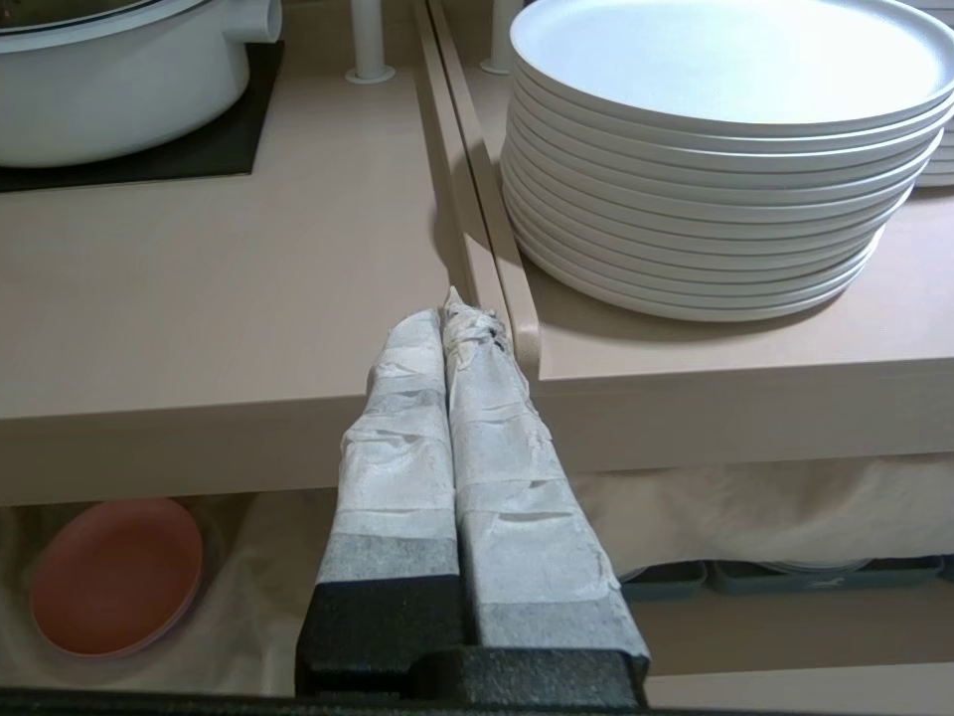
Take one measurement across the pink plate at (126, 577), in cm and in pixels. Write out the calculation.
True size: about 18.8 cm
Edges: (35, 577), (200, 577)
Apparent size = 200 - 35 = 165 px
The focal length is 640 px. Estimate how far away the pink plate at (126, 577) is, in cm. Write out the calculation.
Distance = focal length * true size / apparent size = 640 * 18.8 / 165 = 72.9 cm
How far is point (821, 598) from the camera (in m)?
0.708
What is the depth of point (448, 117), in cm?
52.9
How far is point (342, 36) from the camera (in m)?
0.737
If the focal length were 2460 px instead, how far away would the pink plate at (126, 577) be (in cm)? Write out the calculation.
Distance = focal length * true size / apparent size = 2460 * 18.8 / 165 = 280.3 cm
